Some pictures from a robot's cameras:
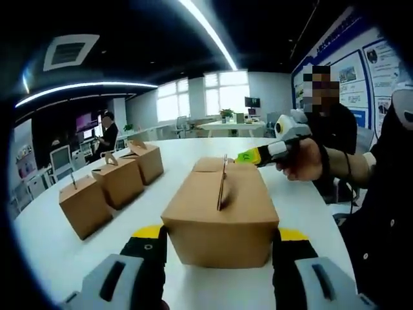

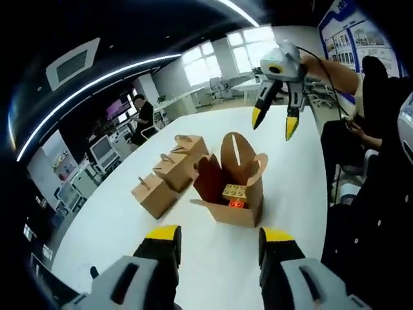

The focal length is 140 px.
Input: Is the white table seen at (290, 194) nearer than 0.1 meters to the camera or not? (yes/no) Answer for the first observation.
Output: No.
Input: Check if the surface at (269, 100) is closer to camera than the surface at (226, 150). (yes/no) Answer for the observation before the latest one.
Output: No.
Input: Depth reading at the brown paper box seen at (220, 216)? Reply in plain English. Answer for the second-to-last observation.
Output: Somewhere near 0.10 meters.
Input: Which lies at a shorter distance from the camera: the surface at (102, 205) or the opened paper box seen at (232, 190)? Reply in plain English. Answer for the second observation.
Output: The opened paper box seen at (232, 190) is nearer the lens.
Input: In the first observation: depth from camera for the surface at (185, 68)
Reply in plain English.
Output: Its depth is about 3.62 meters.
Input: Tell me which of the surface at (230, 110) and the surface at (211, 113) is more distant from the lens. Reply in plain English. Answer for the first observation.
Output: The surface at (211, 113) lies farther out.
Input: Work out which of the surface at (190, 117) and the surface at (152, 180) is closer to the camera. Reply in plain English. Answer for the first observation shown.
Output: It looks like the surface at (152, 180) is nearer.
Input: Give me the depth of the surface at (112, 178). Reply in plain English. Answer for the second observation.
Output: The camera is 0.72 meters from the surface at (112, 178).
